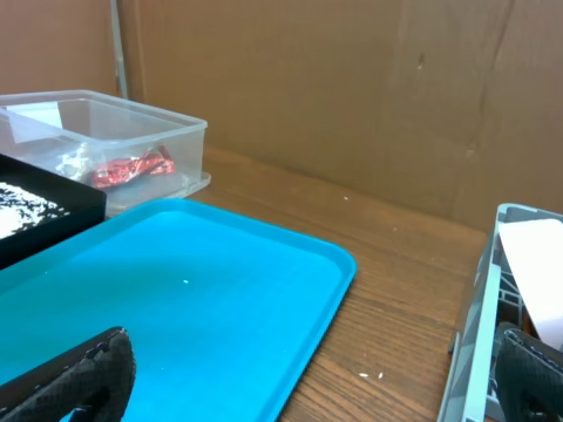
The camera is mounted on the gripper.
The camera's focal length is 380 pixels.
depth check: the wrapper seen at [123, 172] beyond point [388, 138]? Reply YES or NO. NO
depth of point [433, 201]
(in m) It's about 0.601 m away.
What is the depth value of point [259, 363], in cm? Its depth is about 31.7 cm.
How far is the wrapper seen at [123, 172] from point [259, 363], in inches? Around 12.2 in.
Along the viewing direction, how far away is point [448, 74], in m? About 0.528 m from the camera.
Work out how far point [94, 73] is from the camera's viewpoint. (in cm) Estimated at 98.4 cm.
